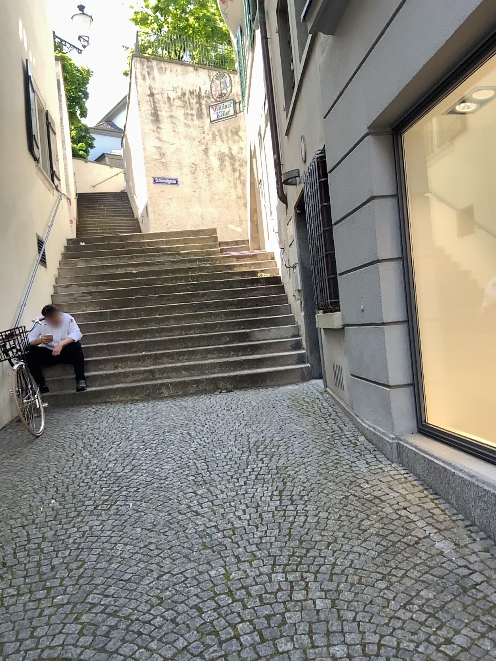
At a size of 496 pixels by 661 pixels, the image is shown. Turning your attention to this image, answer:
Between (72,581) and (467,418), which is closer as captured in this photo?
(72,581)

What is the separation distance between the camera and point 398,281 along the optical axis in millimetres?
3506

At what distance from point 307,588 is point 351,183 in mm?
2683

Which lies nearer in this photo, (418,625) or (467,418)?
(418,625)

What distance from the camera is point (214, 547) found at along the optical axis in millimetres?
2615

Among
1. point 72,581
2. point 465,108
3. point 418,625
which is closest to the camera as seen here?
point 418,625

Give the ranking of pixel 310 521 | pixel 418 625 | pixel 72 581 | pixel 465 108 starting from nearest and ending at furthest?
pixel 418 625 → pixel 72 581 → pixel 310 521 → pixel 465 108

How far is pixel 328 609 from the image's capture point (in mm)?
2057

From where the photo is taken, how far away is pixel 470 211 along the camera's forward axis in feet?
11.7

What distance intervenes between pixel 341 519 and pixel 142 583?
102 centimetres

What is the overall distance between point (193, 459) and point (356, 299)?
1.64 m

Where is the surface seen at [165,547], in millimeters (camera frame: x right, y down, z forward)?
(-403, 1055, 2662)

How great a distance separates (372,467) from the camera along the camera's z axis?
3.45 m

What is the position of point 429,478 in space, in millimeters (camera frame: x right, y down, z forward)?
(986, 818, 3029)

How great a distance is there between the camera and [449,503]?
280 centimetres

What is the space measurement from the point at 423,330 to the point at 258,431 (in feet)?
5.55

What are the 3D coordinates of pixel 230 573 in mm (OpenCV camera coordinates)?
(-82, 1050, 2369)

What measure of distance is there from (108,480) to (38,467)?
73 centimetres

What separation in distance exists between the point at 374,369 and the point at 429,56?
1.97 meters

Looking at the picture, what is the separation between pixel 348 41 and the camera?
3.66 meters

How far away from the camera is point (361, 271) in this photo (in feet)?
12.5

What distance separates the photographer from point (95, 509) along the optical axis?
3230mm

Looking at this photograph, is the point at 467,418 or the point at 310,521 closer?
the point at 310,521
